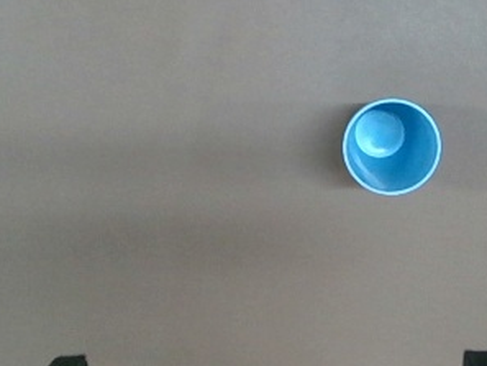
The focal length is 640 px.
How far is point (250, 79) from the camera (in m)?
0.612
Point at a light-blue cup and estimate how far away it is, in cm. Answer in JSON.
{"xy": [392, 141], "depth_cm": 61.3}
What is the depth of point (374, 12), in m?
0.603
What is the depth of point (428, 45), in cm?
60.6
